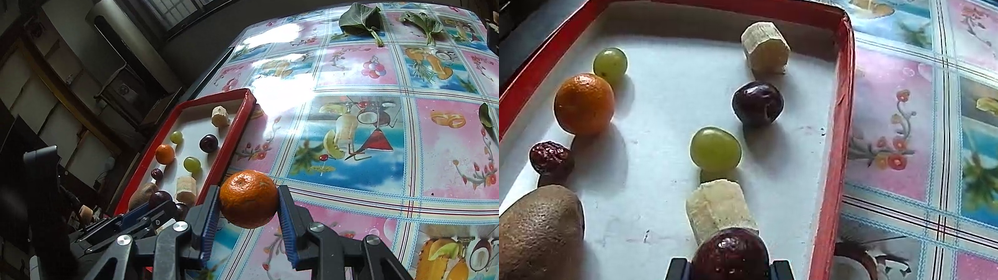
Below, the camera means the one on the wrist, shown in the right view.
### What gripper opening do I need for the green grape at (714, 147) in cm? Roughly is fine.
3

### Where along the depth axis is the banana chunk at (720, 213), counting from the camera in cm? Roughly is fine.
16

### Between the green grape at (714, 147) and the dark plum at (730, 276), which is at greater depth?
green grape

